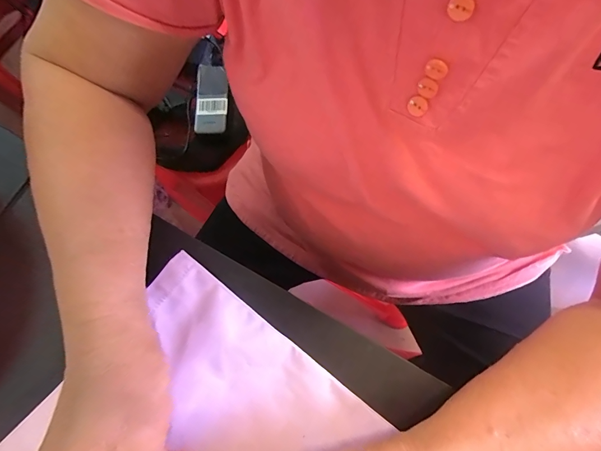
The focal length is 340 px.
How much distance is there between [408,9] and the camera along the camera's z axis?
0.171 metres

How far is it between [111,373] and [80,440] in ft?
0.097

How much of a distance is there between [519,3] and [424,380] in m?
0.496

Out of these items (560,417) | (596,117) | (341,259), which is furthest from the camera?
(341,259)

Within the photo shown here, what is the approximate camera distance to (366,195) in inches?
10.10

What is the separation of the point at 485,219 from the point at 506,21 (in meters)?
0.125

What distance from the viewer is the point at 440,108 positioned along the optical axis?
196 mm

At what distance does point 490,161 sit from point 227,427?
0.255 metres

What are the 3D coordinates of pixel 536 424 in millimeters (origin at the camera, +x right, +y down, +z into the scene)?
(137, 115, 186)

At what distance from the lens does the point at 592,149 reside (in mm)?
170

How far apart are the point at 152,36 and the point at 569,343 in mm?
366

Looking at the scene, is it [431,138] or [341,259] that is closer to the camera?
[431,138]

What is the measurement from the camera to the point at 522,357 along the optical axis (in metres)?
0.222

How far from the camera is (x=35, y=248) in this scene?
32.7 cm

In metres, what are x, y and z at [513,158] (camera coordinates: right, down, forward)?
(0.128, -0.040, 0.193)

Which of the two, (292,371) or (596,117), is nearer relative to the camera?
(596,117)

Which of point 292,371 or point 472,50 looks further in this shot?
point 292,371

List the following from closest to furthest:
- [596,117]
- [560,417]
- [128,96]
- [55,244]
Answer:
[596,117] → [560,417] → [55,244] → [128,96]

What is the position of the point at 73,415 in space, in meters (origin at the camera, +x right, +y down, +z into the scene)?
(-0.104, 0.088, 0.163)

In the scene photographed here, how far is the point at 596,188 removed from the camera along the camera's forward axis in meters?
0.182

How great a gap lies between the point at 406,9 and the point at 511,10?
0.049 meters

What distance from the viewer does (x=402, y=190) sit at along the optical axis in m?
0.241

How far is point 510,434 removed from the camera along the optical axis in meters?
0.184
